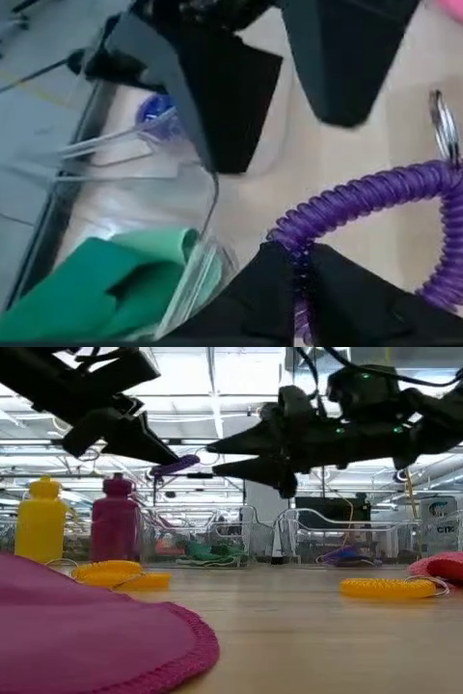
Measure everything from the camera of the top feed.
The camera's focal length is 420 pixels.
Pixel x=347, y=10 and pixel x=393, y=323: which of them is farther from the lens?
Answer: Pixel x=347, y=10
Depth reading at pixel x=132, y=27 in cm?
Answer: 14.6 cm
Estimate the camera's range to pixel x=60, y=173. (in cm)
Answer: 49.0 cm
What's the z-distance of pixel x=145, y=211 from the camera in cm?
Answer: 37.1 cm
Can you tell how far pixel x=291, y=84 is from the camera in cm?
Answer: 34.2 cm
